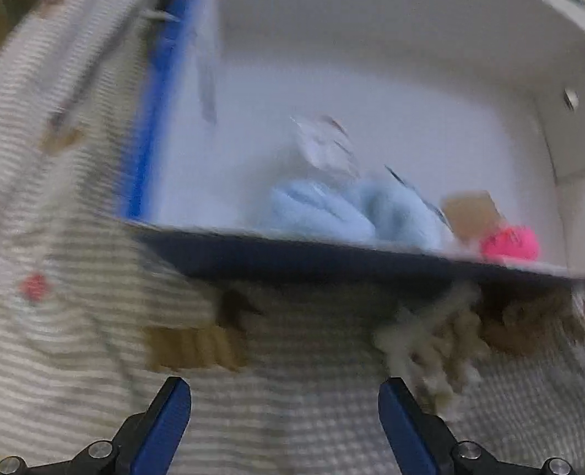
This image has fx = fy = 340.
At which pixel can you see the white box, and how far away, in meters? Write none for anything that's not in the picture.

398,99, 0.254 metres

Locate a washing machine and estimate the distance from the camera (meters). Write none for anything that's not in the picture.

none

